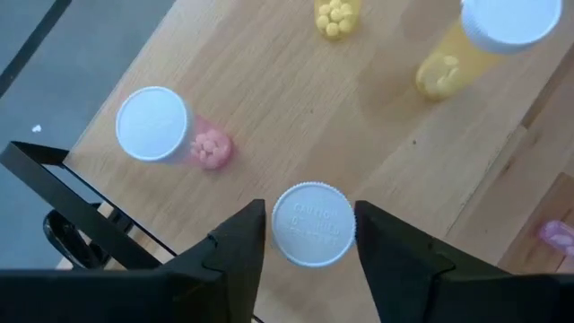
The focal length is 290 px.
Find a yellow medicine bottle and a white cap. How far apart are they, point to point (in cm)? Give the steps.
Yellow medicine bottle: pixel (500, 26), depth ≈ 9.0 cm
White cap: pixel (314, 214), depth ≈ 8.9 cm
Offset across the image ≈ 8.3 cm
Depth offset = 9.0 - 8.9 = 0.1 cm
Straight-line distance = √(offset across the image² + depth offset²) = √(8.3² + 0.1²) = 8.3 cm
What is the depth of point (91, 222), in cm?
12.9
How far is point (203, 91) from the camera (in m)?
0.163
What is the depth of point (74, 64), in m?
1.285
